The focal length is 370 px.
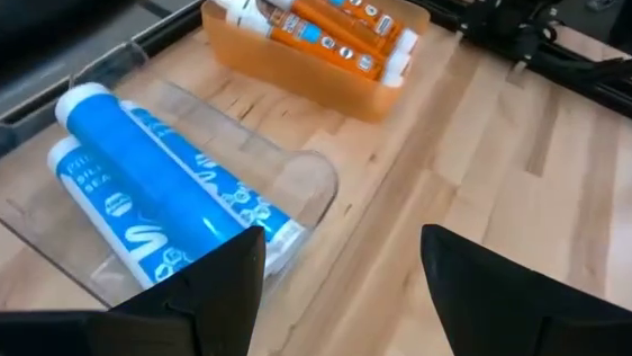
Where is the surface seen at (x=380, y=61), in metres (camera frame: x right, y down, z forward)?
(0.081, -0.145, 0.456)

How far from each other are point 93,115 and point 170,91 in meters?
0.15

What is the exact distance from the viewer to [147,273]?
0.900ft

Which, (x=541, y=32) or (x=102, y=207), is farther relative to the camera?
(x=541, y=32)

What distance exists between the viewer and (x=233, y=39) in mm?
439

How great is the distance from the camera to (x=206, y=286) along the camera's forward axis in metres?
0.07

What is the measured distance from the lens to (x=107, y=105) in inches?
11.83

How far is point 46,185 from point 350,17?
0.40m

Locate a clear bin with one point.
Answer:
(300, 177)

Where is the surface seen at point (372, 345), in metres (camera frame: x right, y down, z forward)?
(0.050, 0.147, 0.318)

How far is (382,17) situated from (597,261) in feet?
1.31

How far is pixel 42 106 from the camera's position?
1.223ft

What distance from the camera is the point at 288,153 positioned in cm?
41.9

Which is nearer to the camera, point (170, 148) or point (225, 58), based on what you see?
point (170, 148)

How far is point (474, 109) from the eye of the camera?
0.52 m

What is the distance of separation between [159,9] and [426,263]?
0.57 m

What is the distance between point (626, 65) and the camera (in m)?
0.55

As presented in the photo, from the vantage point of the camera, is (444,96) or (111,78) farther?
(444,96)
